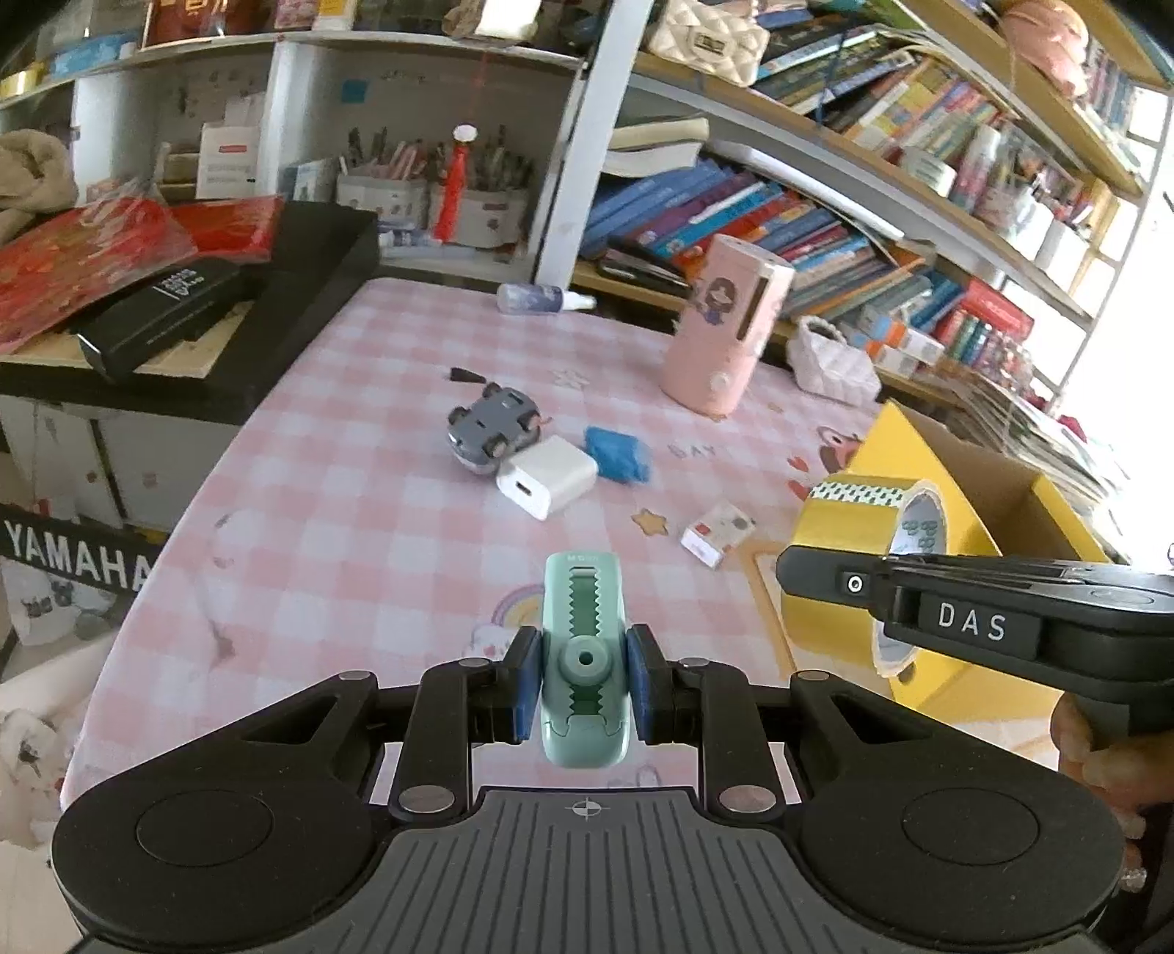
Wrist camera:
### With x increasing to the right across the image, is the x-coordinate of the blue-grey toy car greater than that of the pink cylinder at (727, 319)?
No

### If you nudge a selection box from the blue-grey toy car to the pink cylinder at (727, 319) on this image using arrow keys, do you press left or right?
Right

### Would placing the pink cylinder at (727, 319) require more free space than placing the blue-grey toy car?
Yes

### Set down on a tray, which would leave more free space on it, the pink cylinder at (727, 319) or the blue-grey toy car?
The blue-grey toy car

